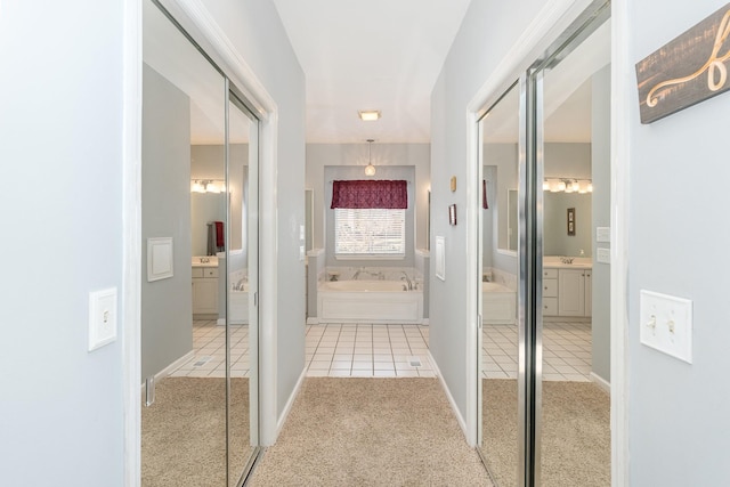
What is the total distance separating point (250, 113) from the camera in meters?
2.13

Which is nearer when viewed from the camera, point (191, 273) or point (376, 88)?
point (191, 273)

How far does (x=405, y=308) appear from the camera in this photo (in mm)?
5395

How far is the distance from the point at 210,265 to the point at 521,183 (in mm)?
1416

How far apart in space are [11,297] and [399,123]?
4770 mm

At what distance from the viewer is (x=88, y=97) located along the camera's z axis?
796 mm

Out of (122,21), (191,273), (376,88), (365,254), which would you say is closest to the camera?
(122,21)

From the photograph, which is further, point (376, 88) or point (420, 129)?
point (420, 129)

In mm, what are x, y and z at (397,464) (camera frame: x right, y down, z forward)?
(183, 1244, 2145)

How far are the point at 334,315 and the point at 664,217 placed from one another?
4.89 meters

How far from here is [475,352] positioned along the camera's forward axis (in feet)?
7.41

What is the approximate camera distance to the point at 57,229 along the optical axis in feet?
2.37

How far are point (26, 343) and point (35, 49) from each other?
1.69ft

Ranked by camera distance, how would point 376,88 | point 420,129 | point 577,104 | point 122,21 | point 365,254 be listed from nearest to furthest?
point 122,21 → point 577,104 → point 376,88 → point 420,129 → point 365,254

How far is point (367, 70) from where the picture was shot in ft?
10.9

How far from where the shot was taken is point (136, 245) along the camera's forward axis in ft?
3.13

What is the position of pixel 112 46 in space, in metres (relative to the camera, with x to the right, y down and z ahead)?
(-0.57, -0.45, 0.87)

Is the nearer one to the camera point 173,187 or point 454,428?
point 173,187

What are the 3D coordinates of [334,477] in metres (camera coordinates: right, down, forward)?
(-0.16, 1.25, 2.03)

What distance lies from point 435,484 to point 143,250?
5.96 ft

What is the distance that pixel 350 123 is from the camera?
501 cm

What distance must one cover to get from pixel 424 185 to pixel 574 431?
5095mm

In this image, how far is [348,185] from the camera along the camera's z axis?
645cm
